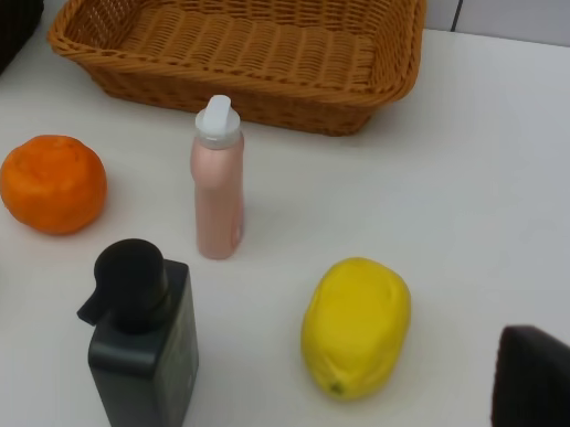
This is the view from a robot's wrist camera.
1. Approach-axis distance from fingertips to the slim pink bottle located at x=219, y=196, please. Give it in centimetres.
about 29.0 centimetres
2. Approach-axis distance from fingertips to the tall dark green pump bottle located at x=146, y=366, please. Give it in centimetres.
about 15.2 centimetres
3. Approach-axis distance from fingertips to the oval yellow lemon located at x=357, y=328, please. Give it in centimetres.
about 21.4 centimetres
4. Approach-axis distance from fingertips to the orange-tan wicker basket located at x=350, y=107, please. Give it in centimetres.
about 39.0 centimetres
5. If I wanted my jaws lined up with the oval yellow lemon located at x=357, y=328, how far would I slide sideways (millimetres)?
right 74 millimetres
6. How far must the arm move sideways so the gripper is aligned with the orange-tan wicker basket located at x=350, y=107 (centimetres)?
right 9.8 centimetres
